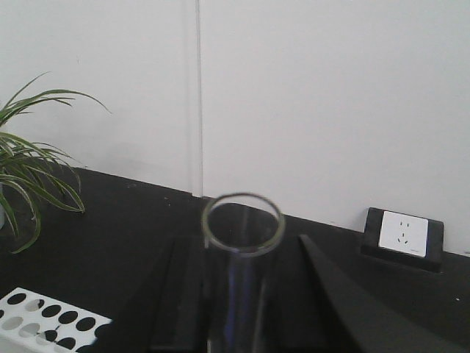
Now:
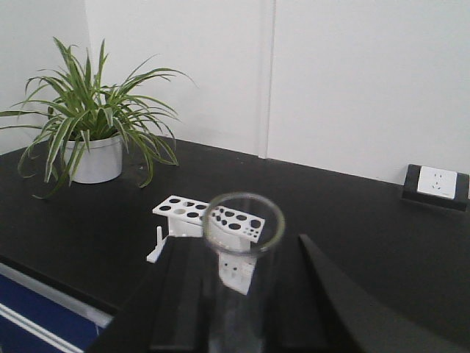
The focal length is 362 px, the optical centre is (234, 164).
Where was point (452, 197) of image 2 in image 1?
[423, 255]
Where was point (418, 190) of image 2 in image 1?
[381, 244]
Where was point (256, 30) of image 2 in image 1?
[177, 40]
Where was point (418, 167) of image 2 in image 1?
[381, 211]
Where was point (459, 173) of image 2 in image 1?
[431, 221]
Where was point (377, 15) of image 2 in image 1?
[322, 22]
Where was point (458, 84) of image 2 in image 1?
[426, 110]
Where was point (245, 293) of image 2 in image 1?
moved
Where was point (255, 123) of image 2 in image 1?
[185, 154]
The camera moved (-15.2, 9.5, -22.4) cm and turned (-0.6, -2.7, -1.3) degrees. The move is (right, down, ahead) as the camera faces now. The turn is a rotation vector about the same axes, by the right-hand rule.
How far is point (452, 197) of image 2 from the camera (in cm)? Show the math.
Same point in image 1: (423, 255)
Lens distortion: small
Without the rotation = (423, 255) rotated by (0.6, 2.7, 1.3) degrees = (443, 258)
Shift in y = 258 - 197 = 61 px
Pixels from centre = 258 - 164 = 94 px
Depth = (focal length * move down - pixels from centre * move ahead) / shift = (362 * 9.5 - 94 * (-22.4)) / 61 = (3439 - (-2105.6)) / 61 = 5544.6 / 61 = 90.9 cm
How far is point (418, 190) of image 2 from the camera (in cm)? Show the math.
Same point in image 1: (381, 244)
Lens distortion: small
Without the rotation = (381, 244) rotated by (0.6, 2.7, 1.3) degrees = (399, 245)
Shift in y = 245 - 190 = 55 px
Pixels from centre = 245 - 164 = 81 px
Depth = (focal length * move down - pixels from centre * move ahead) / shift = (362 * 9.5 - 81 * (-22.4)) / 55 = (3439 - (-1814.4)) / 55 = 5253.4 / 55 = 95.5 cm
